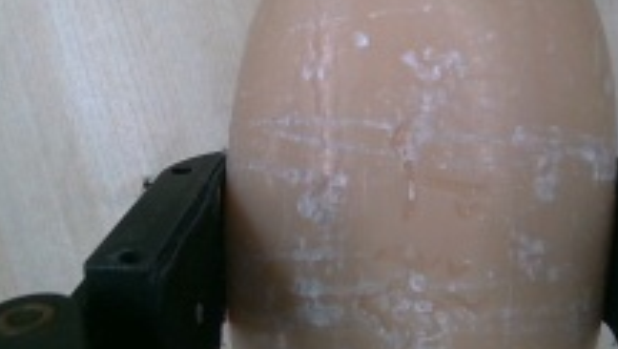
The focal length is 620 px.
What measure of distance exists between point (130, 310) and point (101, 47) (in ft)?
0.40

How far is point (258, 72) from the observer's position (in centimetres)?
8.2

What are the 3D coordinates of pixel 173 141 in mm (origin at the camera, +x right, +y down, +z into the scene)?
(-37, -9, 174)

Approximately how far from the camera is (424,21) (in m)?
0.07

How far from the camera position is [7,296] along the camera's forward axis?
0.595 ft

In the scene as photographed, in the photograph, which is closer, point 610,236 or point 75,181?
point 610,236

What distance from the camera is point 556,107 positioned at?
0.249ft

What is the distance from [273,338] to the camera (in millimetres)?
85

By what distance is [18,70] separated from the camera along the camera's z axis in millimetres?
176

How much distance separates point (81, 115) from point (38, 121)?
12 mm

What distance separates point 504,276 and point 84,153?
133mm

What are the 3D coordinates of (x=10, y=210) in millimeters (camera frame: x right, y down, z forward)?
(-83, 10, 180)

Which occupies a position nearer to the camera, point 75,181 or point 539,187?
point 539,187

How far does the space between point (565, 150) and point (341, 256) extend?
31mm

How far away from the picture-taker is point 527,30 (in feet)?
0.25

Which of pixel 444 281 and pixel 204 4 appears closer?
pixel 444 281

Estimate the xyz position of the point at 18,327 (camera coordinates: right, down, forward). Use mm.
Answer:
(-30, 16, 67)

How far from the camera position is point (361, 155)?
0.250 feet

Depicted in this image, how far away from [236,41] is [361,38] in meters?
0.10

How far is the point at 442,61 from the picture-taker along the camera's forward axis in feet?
0.24

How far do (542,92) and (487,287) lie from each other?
2.5cm
